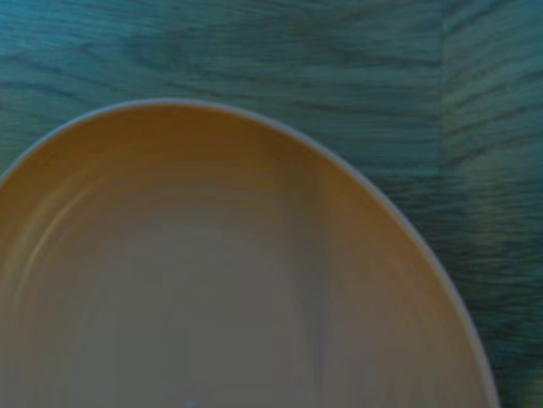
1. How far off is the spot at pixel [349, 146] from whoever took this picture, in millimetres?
139 millimetres.
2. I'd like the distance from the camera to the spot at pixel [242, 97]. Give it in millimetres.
151 millimetres.
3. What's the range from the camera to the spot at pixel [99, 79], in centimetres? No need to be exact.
17 centimetres.
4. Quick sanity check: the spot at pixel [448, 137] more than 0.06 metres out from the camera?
Yes.
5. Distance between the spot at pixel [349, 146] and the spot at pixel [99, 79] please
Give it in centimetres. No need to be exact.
9 centimetres.
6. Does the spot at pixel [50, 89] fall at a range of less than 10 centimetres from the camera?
No.
